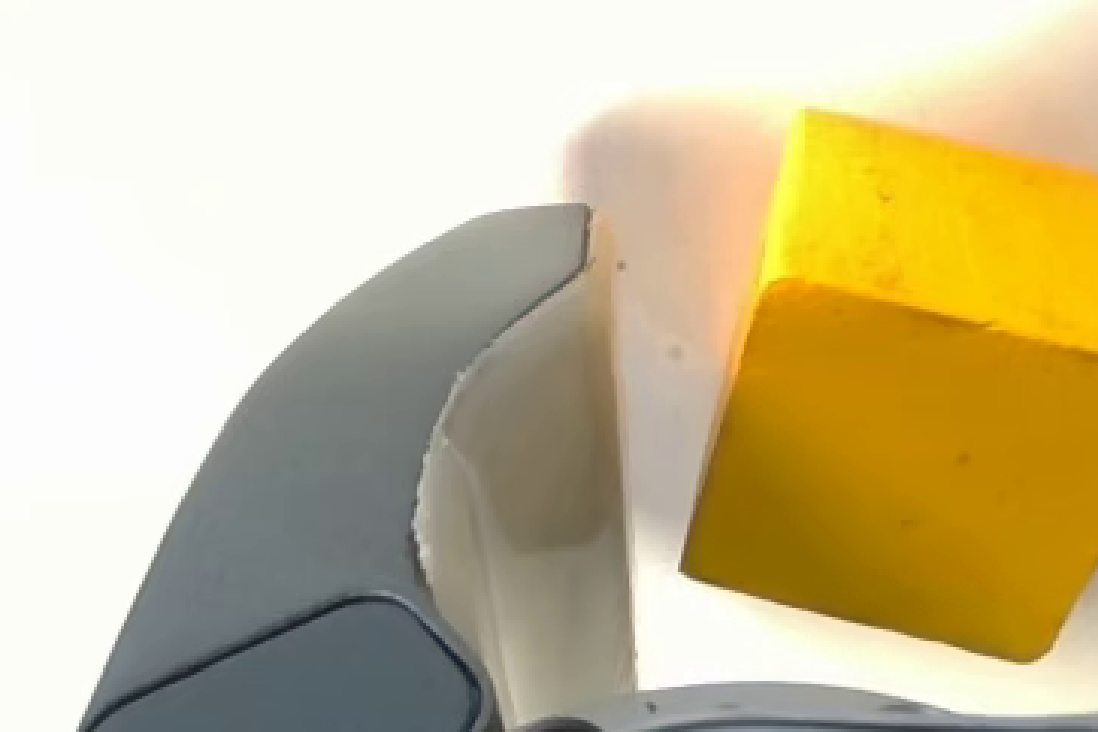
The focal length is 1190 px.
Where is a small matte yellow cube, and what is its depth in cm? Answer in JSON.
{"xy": [963, 370], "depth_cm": 10.6}
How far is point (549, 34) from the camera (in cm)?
13.8
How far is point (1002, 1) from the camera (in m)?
0.125
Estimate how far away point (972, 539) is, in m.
0.115
